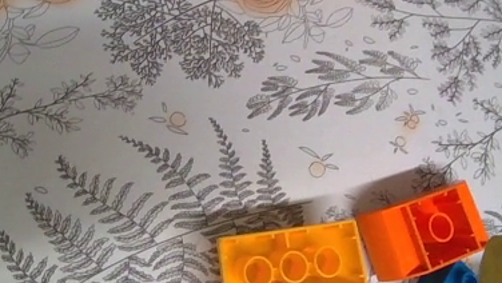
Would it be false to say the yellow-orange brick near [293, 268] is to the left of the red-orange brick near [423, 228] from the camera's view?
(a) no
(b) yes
a
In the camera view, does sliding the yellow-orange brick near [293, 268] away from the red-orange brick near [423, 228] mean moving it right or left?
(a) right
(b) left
b
